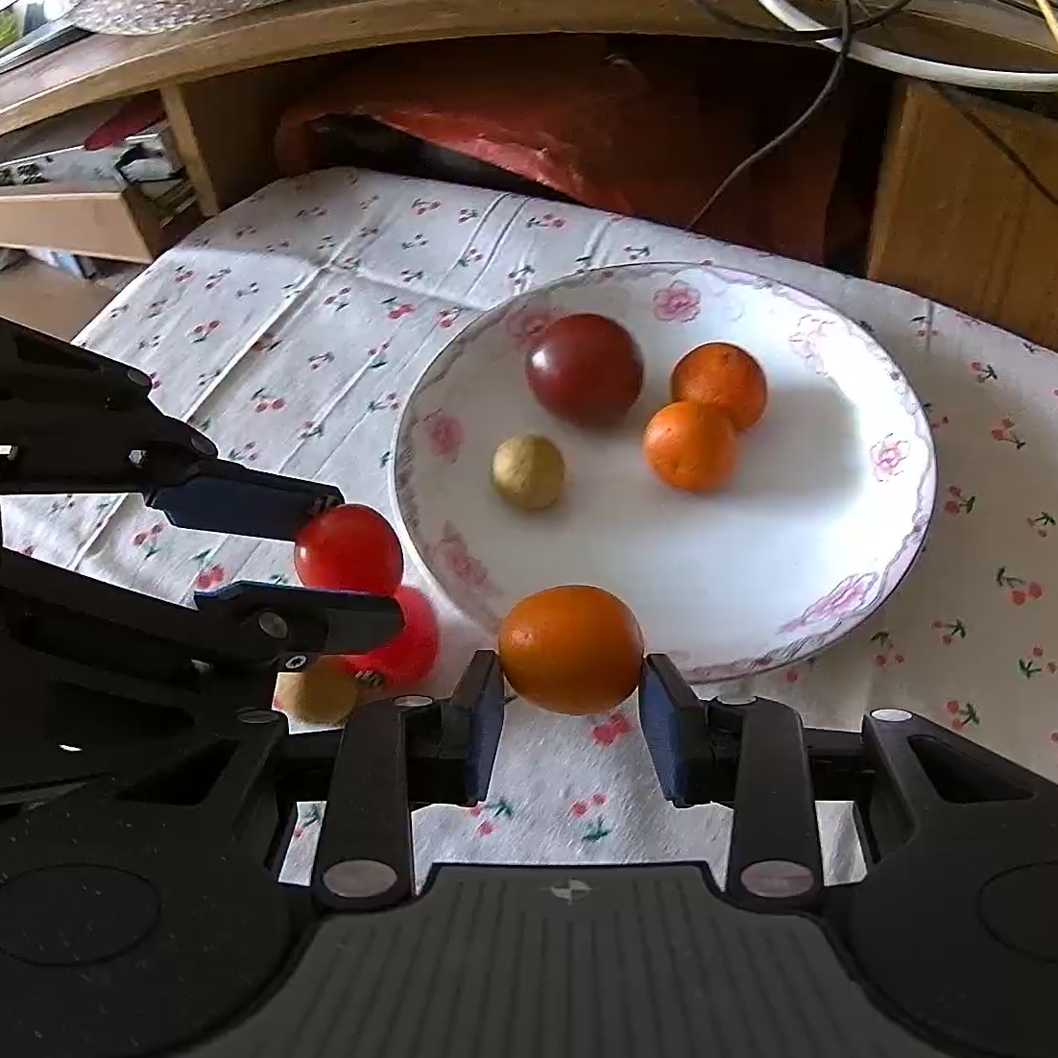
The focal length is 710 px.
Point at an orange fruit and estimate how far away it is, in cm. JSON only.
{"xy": [567, 645], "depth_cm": 14.6}
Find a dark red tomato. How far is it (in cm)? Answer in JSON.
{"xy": [343, 550], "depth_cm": 17.2}
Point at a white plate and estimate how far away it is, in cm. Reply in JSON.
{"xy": [738, 581], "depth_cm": 22.3}
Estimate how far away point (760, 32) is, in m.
0.20
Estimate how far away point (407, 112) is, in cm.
37.2
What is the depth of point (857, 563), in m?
0.21
